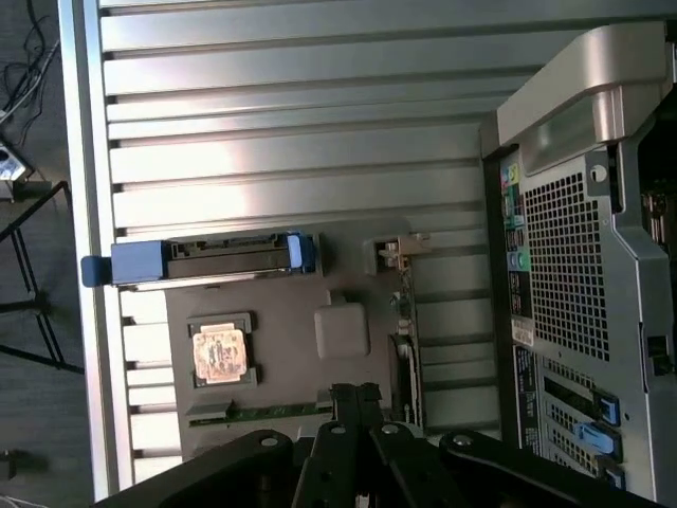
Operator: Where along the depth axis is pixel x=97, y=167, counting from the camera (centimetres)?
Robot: 37.1 centimetres
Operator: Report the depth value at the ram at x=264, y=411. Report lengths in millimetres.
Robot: 353 millimetres
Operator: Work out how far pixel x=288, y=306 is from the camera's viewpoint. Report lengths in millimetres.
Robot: 364 millimetres
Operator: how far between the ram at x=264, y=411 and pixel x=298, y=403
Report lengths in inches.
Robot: 1.2 inches
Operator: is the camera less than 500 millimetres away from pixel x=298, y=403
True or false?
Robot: true
